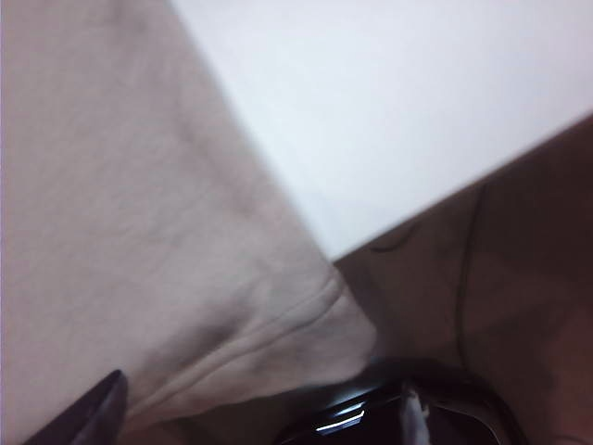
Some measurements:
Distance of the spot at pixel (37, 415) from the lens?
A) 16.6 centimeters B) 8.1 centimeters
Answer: A)
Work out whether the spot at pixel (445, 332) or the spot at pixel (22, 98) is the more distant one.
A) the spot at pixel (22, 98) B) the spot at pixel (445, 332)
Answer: B)
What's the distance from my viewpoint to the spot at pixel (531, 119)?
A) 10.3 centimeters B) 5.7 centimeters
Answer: A)
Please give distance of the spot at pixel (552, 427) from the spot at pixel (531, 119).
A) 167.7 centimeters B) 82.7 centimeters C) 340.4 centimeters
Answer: B)
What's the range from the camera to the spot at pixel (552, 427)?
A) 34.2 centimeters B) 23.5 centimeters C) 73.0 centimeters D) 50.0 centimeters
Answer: C)
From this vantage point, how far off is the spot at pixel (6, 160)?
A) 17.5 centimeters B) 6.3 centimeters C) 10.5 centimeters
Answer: A)
